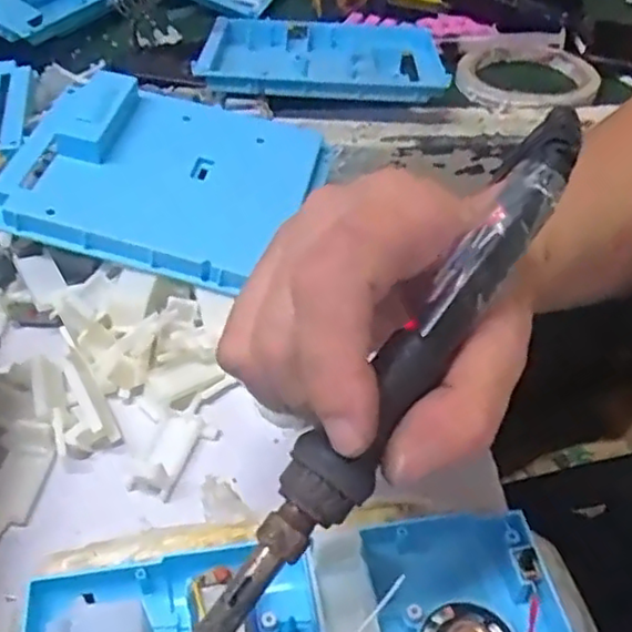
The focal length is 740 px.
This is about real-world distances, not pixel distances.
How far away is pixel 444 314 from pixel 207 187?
221mm

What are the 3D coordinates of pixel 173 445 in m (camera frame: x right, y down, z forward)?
(-0.062, 0.056, 0.314)

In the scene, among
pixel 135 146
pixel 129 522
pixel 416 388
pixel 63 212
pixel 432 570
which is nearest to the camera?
pixel 416 388

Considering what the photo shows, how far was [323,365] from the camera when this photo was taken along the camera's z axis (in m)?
0.174

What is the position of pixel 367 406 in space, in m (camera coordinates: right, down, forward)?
(0.012, 0.021, 0.175)

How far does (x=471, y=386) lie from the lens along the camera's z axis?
0.195 m

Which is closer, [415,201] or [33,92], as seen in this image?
[415,201]

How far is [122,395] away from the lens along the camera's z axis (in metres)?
0.329

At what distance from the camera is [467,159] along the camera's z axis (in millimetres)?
482

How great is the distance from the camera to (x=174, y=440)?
1.032 feet

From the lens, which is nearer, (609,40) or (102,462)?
(102,462)

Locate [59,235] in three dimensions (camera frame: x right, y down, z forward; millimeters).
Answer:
(-126, -39, 353)

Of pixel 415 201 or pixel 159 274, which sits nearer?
pixel 415 201

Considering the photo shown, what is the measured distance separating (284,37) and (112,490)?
14.92 inches

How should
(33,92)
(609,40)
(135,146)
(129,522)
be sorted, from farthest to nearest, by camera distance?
(609,40), (33,92), (135,146), (129,522)

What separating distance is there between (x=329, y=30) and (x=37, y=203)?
289 mm

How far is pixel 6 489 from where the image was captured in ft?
0.951

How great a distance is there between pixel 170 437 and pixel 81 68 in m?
0.347

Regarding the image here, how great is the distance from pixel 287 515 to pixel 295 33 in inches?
17.94

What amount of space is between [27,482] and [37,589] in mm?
79

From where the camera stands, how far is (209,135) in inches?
16.05

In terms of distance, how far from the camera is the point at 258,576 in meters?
0.183

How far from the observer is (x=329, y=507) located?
0.184 metres
